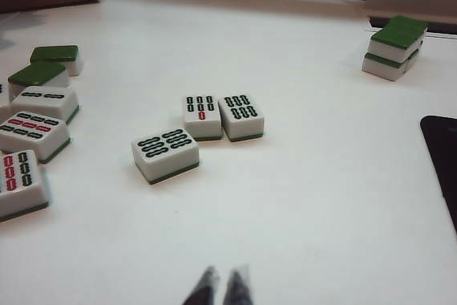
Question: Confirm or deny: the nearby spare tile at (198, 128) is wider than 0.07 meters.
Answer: no

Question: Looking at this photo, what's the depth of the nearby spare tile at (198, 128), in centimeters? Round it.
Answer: 32

